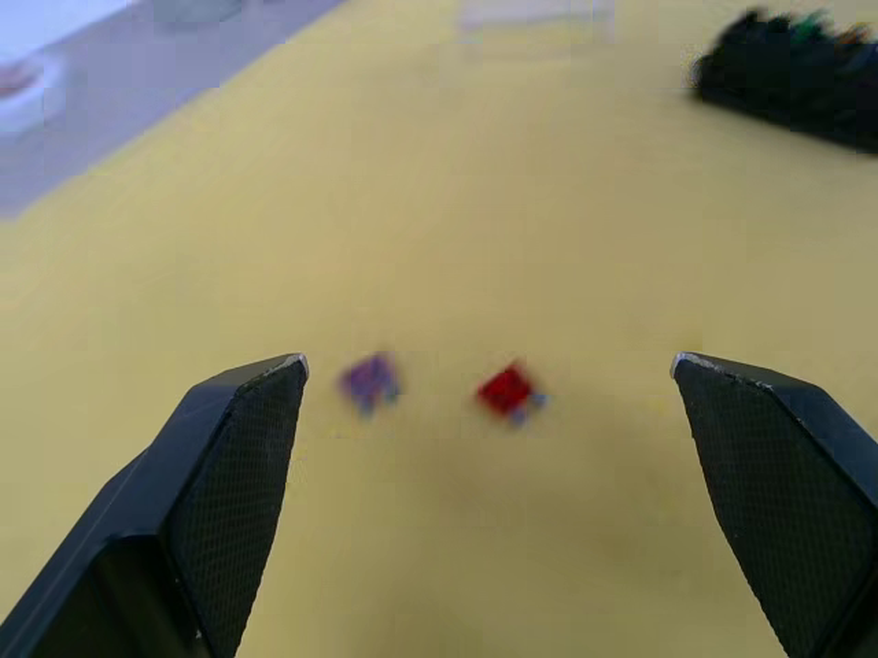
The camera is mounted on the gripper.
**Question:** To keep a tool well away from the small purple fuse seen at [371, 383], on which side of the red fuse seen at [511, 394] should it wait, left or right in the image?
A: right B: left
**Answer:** A

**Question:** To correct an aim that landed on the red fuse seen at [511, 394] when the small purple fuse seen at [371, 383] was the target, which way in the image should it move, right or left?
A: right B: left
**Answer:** B

